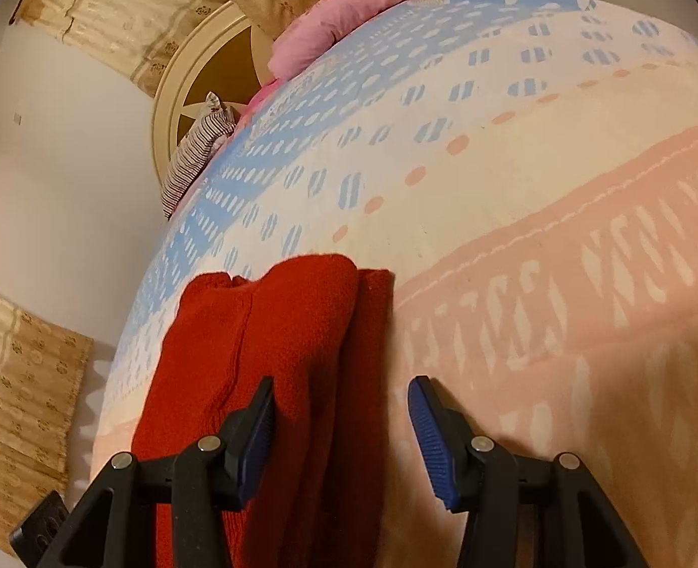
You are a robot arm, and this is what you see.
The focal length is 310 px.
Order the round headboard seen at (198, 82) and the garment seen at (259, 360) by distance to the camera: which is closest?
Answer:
The garment is the nearer one.
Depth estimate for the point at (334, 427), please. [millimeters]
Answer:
The camera is 117 mm from the point at (334, 427).
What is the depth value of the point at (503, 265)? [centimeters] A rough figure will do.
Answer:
Approximately 11 cm.
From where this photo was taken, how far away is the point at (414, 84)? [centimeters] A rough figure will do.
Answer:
I'd estimate 24 cm.
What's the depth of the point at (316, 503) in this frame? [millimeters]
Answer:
96 mm, roughly.
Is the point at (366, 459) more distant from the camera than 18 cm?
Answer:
No
